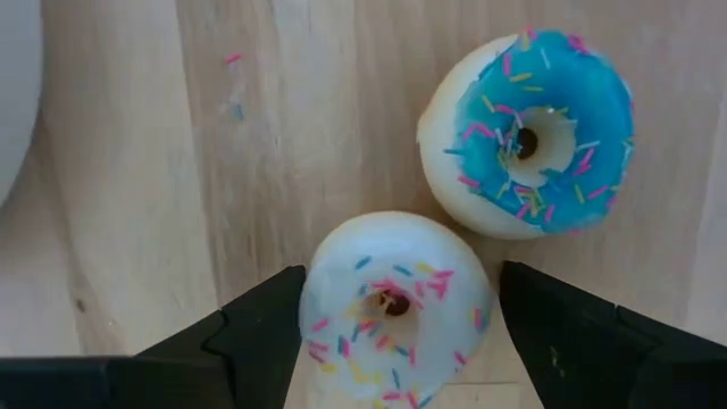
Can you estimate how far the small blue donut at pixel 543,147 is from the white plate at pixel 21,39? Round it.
0.12 m
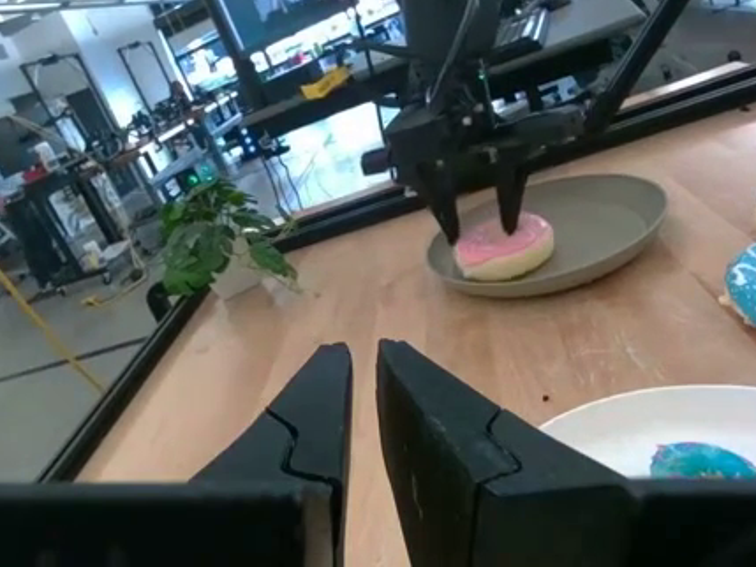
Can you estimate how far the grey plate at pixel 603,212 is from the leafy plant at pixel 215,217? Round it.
0.40 m
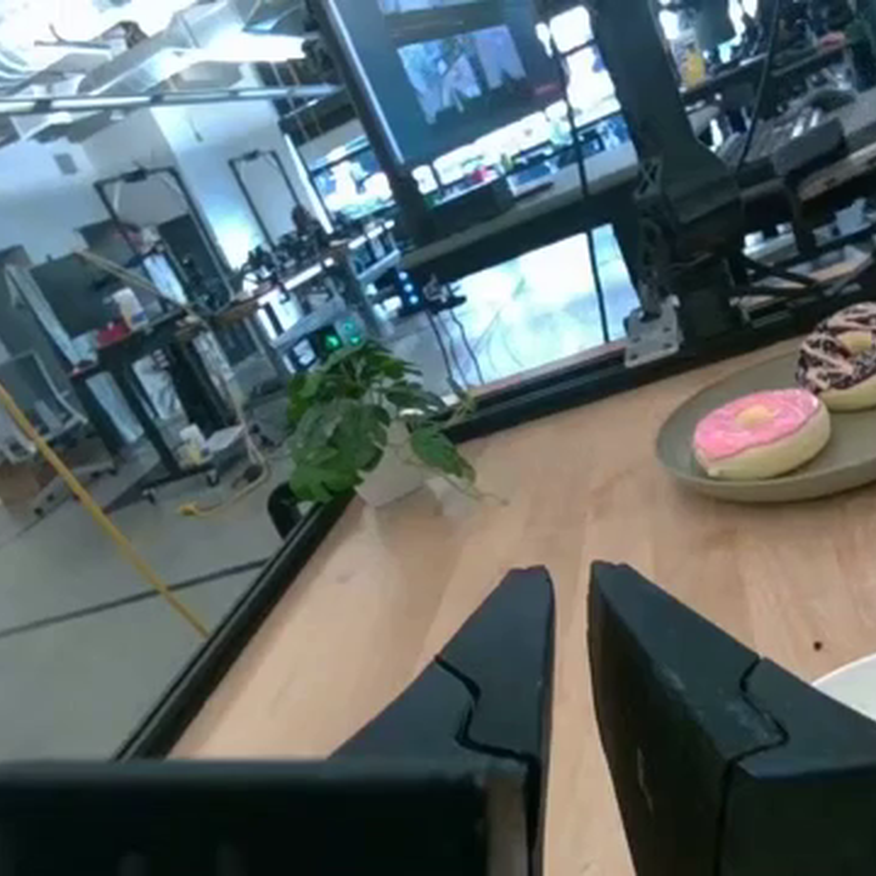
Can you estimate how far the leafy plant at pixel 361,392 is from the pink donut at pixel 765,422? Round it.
0.34 m
